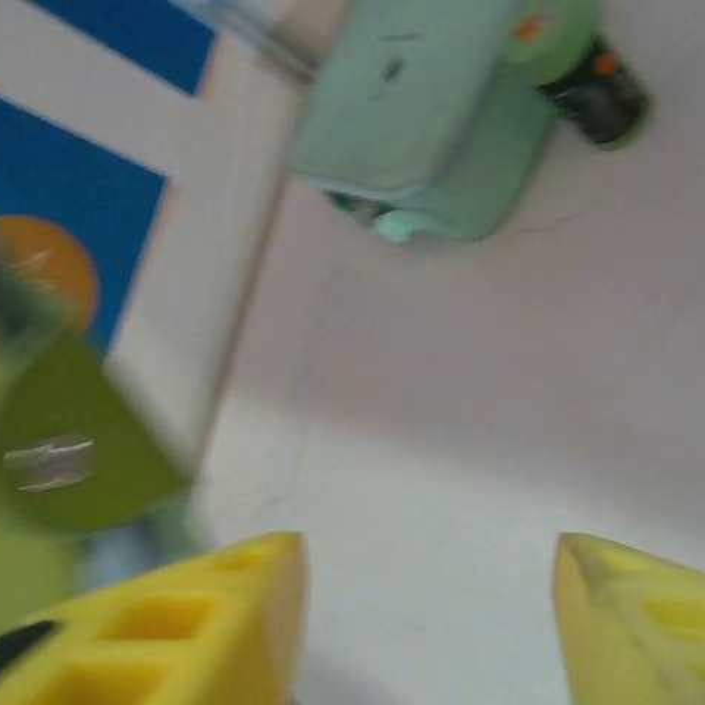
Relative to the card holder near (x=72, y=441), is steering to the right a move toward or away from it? away from
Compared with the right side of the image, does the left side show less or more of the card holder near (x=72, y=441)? more
